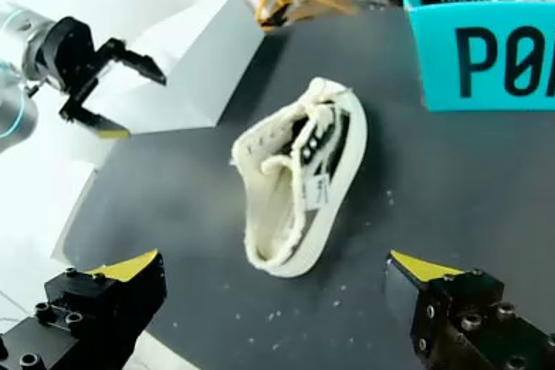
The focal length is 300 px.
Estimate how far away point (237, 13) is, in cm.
60.7
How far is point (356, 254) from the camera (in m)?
0.300
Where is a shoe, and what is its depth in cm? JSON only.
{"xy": [298, 158], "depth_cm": 29.2}
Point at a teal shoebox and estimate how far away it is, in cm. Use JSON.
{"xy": [469, 37], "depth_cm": 24.5}
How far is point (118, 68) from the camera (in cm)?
73.3
